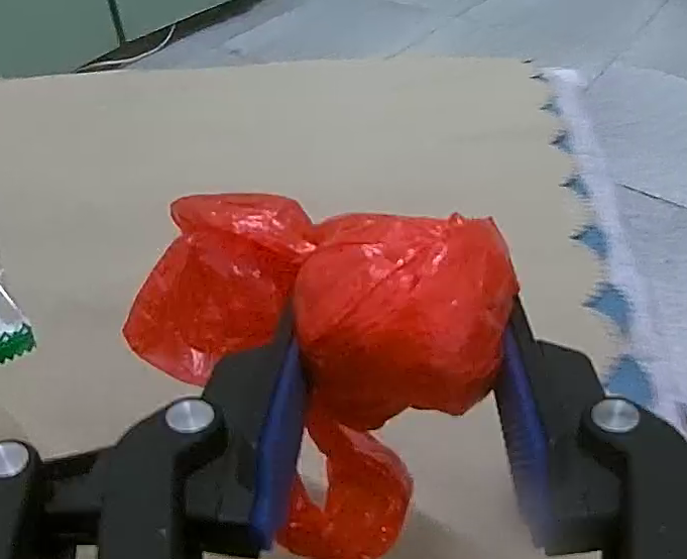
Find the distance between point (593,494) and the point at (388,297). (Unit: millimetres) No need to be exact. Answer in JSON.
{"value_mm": 45}
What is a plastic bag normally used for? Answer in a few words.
Carrying or holding things.
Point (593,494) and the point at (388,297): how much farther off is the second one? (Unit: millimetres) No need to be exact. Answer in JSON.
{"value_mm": 30}
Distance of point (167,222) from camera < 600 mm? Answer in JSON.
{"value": true}
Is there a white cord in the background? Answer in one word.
Yes
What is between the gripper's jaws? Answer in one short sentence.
A knotted red plastic bag is between the gripper's jaws.
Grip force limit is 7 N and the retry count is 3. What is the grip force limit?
The grip force limit is 7 N.
